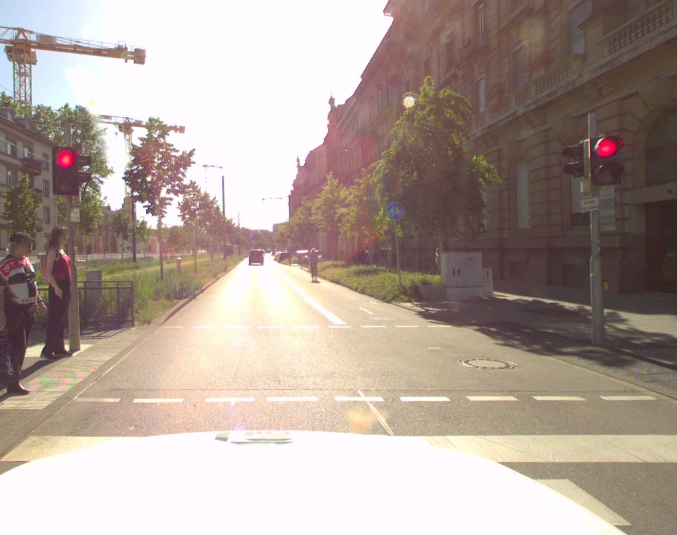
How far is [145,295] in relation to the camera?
483 inches

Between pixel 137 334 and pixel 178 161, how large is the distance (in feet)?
29.7

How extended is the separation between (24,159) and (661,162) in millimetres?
51976

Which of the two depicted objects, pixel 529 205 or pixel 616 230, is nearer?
pixel 616 230

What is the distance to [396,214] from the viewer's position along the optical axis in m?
16.1

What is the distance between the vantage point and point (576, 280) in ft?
57.9

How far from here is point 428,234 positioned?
1223 inches

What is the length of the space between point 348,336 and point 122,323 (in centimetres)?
480

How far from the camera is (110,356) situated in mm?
6474

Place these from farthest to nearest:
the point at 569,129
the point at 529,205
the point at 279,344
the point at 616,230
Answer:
the point at 529,205, the point at 569,129, the point at 616,230, the point at 279,344

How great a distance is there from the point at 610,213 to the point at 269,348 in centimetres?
1224

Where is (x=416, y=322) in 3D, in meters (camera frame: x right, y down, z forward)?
(1.55, 1.18, 10.75)

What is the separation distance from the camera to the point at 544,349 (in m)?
8.06

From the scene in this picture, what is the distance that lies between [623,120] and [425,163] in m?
5.34

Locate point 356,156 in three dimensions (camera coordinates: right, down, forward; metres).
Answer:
(1.43, -11.56, 50.49)

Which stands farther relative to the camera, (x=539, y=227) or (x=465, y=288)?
(x=539, y=227)

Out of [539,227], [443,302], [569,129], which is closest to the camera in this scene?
[443,302]

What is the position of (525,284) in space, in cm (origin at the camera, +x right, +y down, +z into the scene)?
(640, 60, 1851)

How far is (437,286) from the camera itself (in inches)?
609

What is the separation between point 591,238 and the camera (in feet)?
54.1

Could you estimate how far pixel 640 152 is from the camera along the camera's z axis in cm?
1474

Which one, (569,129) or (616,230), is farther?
(569,129)

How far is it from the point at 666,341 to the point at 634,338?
381mm
